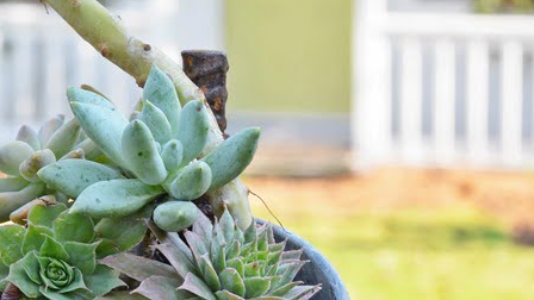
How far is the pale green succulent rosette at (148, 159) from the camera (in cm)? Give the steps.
Edges: (69, 90), (226, 187)
Actual size ≈ 13.1 cm
Size in the image = √((226 − 69)² + (187 − 90)²) = 185 px
Focal length ≈ 1310 px
Distance = focal length × actual size ÷ size in the image = 1310 × 13.1 ÷ 185 = 92.8 cm
